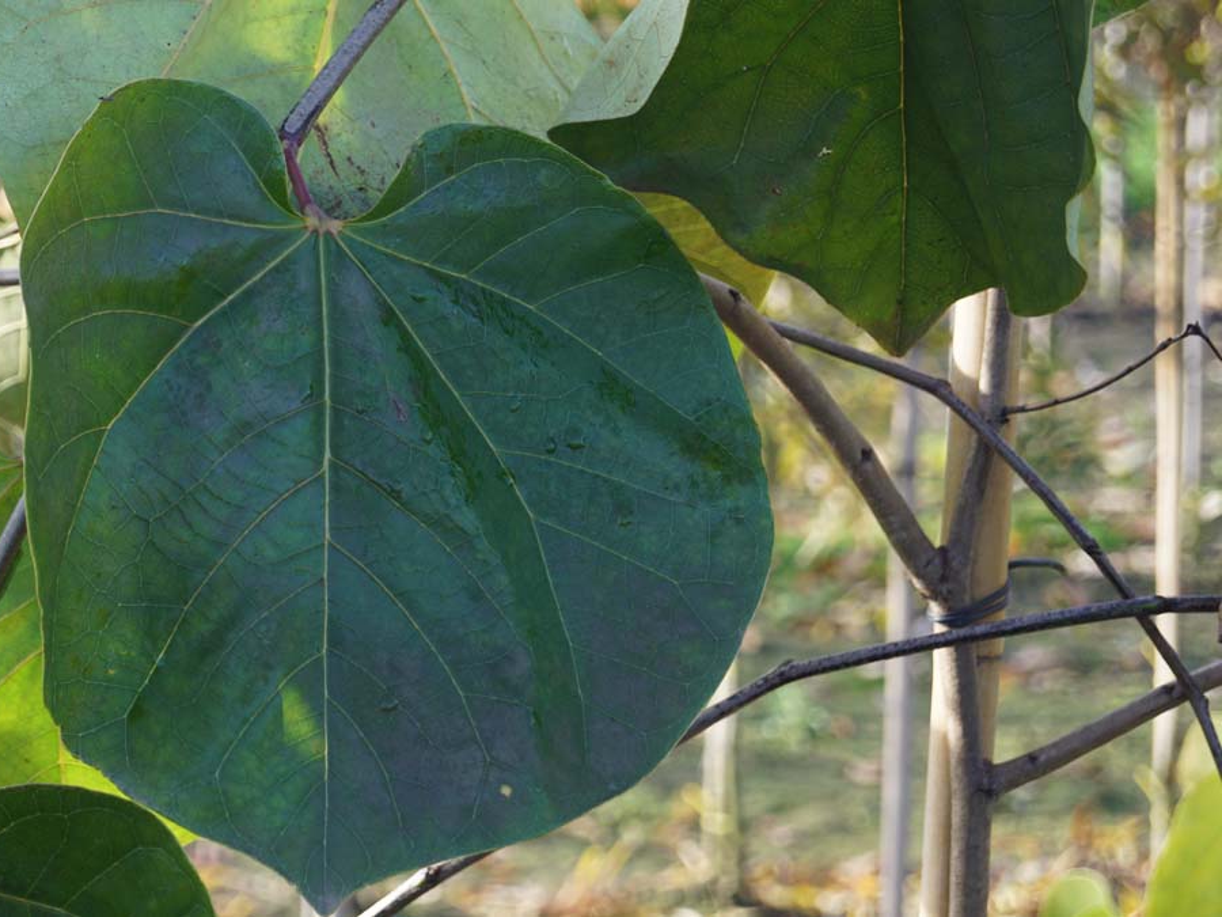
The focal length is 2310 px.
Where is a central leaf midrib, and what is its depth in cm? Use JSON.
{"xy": [326, 512], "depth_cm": 37.2}
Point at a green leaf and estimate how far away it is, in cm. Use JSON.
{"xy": [375, 492], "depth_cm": 37.4}
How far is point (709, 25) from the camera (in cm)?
41.4
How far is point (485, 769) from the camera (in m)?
0.364
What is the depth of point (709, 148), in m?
0.418
